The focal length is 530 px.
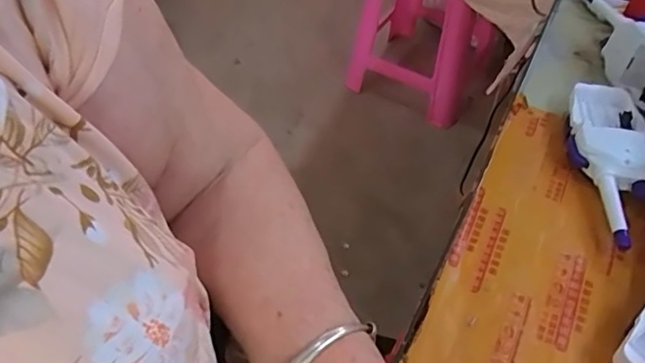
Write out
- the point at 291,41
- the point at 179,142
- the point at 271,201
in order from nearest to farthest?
the point at 179,142 < the point at 271,201 < the point at 291,41

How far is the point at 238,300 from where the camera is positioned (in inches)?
11.44

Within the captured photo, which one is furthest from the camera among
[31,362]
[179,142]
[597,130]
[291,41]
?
[291,41]

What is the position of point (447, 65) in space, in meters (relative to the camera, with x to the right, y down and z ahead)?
(0.351, -0.325, 1.466)

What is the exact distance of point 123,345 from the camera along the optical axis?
19.2cm

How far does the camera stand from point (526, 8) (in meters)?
1.081

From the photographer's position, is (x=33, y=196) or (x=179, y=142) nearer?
(x=33, y=196)

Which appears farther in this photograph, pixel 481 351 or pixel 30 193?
pixel 481 351

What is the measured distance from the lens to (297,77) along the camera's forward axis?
1739 millimetres

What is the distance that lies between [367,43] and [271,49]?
0.441 metres

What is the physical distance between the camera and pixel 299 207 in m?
0.325

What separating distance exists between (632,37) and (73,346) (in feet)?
1.702

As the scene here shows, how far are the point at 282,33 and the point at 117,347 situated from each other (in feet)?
5.474

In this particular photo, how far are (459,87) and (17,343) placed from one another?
1.452 m

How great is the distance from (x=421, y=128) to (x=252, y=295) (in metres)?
1.254

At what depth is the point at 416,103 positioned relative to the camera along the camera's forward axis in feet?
4.891

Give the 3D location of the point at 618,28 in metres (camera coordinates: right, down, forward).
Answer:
(0.290, -0.150, 0.505)

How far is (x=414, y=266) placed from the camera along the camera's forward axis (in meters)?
1.228

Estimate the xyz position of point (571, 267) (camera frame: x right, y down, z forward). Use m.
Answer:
(0.181, 0.062, 0.378)

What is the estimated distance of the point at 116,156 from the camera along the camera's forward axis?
0.228 m

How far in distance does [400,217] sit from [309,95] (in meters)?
0.565

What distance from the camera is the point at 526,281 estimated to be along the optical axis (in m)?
0.366
